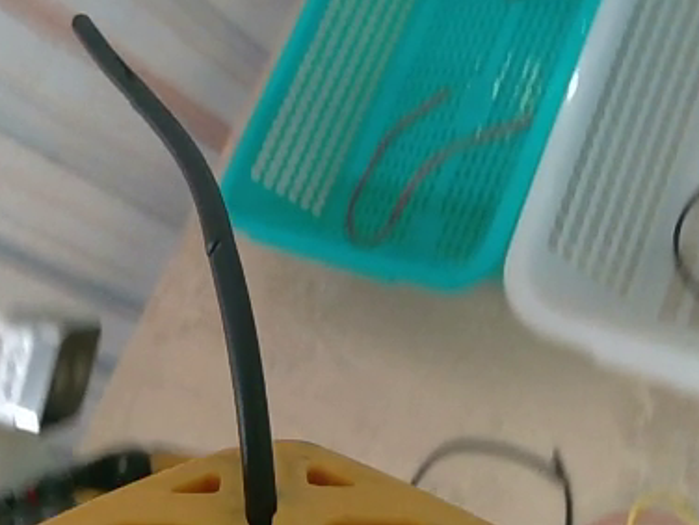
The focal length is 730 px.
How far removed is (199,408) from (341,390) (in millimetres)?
155

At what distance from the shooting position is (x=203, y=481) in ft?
0.271

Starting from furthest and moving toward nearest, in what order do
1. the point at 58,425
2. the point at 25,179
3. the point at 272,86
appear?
the point at 25,179 → the point at 272,86 → the point at 58,425

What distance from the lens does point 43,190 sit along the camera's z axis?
72.0 centimetres

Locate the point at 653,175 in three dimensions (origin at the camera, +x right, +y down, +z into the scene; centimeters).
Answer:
(18.2, -5.3, 46.3)

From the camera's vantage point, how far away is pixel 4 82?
26.17 inches

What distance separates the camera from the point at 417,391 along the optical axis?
0.539 meters

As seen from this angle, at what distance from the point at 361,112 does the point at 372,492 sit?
59.7 centimetres

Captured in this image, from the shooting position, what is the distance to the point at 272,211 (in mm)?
606

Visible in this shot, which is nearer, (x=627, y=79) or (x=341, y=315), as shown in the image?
(x=627, y=79)

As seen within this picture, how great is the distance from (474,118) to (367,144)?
0.103 m

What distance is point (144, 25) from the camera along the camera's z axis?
2.475 ft

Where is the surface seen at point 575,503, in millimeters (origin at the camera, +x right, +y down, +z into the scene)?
(130, 139, 452)

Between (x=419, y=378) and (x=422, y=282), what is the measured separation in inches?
4.82

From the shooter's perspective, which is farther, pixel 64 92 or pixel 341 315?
pixel 64 92

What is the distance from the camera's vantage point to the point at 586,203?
0.433 m

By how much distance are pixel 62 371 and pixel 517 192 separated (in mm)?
268

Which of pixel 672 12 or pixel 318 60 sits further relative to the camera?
pixel 318 60

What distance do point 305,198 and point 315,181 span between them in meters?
0.017

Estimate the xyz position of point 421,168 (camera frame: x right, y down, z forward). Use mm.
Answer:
(57, -78, 609)

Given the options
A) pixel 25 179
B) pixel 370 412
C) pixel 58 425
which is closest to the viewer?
pixel 58 425

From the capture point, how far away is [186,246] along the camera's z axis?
760mm

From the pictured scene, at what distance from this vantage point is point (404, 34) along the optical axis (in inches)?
26.36
